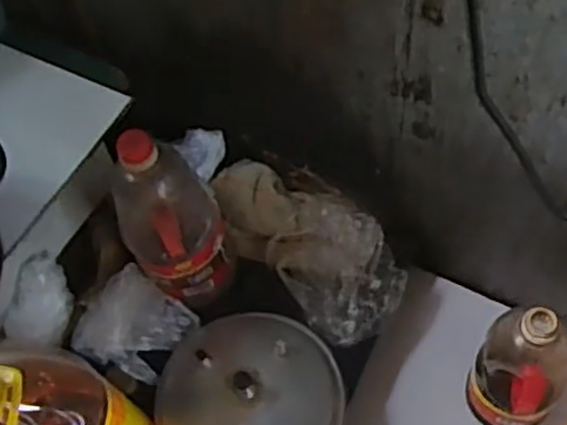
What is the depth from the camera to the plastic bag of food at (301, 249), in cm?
94.9
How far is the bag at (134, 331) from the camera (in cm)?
90.3
